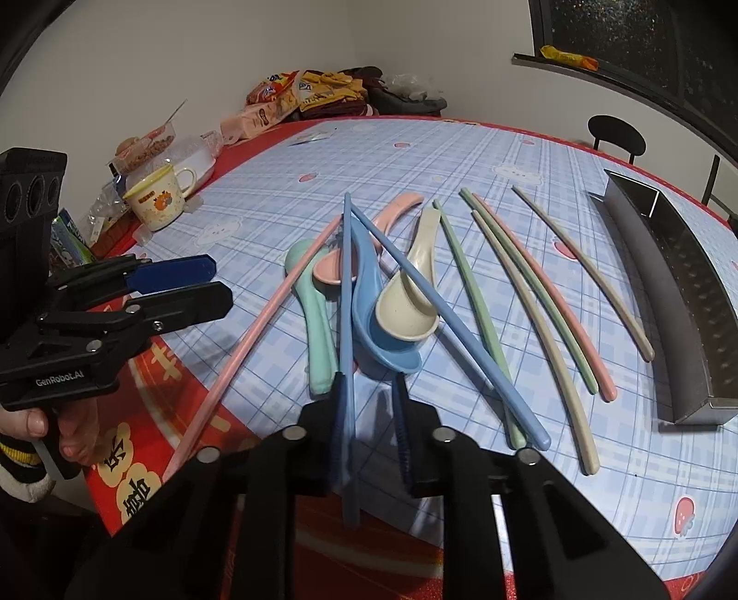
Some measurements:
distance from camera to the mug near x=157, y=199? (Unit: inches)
12.5in
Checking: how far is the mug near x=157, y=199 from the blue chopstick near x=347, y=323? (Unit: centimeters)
38.8cm
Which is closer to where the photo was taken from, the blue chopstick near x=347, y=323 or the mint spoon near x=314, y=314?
the blue chopstick
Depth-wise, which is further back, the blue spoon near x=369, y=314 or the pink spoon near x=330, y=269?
the pink spoon
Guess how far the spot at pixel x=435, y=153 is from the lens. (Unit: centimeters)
35.4cm
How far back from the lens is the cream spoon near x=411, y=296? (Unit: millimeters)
171mm
